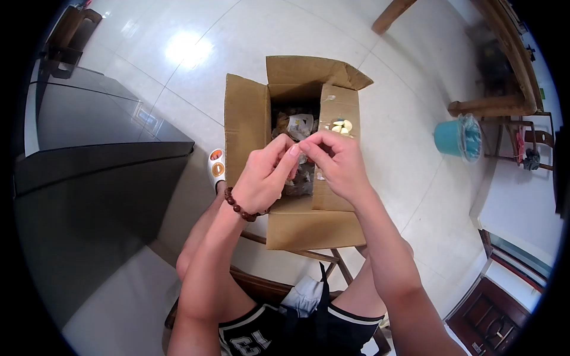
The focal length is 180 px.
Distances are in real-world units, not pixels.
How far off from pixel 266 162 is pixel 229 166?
0.171 metres

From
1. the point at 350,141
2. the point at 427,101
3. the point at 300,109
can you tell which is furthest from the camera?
the point at 427,101

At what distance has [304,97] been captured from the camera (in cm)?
56.1

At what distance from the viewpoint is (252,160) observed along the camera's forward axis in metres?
0.262

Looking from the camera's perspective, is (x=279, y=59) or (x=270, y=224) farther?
(x=270, y=224)

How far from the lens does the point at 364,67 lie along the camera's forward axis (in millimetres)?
759

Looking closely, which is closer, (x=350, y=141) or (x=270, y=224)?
(x=350, y=141)

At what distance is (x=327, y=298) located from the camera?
1.431ft

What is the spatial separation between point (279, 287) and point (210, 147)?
0.661m

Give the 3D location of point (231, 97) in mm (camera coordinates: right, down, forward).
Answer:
(-133, -175, 377)

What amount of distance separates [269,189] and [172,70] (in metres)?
0.931

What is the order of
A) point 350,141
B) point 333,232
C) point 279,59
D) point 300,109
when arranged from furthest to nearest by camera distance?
point 300,109
point 333,232
point 279,59
point 350,141

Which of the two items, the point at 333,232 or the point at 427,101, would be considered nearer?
the point at 333,232

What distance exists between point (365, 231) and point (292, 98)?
1.554 feet

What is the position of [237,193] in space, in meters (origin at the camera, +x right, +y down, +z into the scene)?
(-0.076, 0.028, 0.261)

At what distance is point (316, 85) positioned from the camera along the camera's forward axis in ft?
1.646

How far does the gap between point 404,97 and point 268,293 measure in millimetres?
1112

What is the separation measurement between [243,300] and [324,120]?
1.632 ft

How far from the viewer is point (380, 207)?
0.845 feet

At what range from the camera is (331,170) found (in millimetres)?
256

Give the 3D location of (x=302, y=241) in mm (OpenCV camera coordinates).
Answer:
(31, 168, 429)

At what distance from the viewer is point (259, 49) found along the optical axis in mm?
736

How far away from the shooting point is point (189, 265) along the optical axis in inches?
9.57
